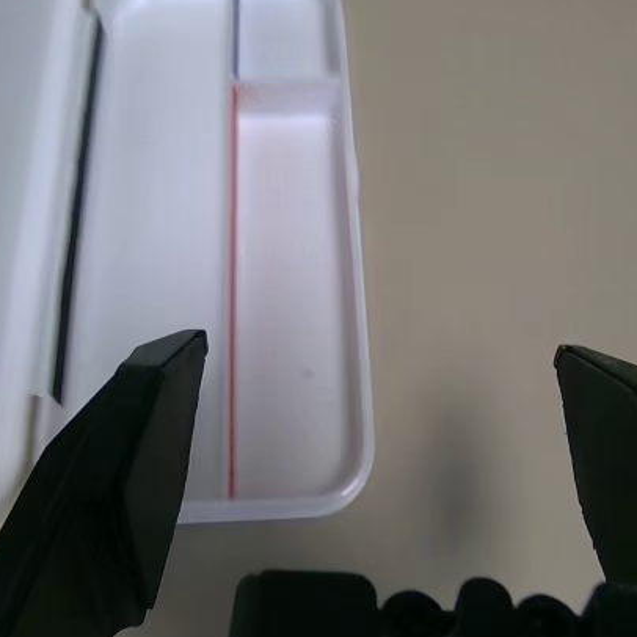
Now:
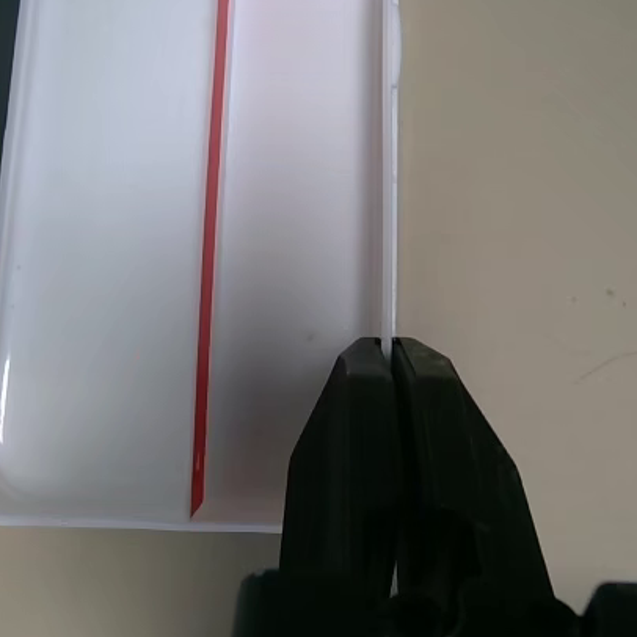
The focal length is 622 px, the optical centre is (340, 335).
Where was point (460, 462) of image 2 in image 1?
on the gripper
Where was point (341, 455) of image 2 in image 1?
on the gripper
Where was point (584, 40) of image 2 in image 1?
out of view
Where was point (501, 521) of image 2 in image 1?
on the gripper
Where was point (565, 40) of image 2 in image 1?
out of view
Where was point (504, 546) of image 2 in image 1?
on the gripper
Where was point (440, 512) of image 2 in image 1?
on the gripper
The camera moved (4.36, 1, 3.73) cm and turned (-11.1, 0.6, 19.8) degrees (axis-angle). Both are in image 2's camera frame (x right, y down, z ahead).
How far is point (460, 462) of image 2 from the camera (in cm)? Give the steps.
In image 1: it moves with the camera, so can't triangulate
Depth by eye ~ 8.2 cm
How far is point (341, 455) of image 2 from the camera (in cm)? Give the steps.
In image 1: it moves with the camera, so can't triangulate
Depth by eye ~ 8.3 cm
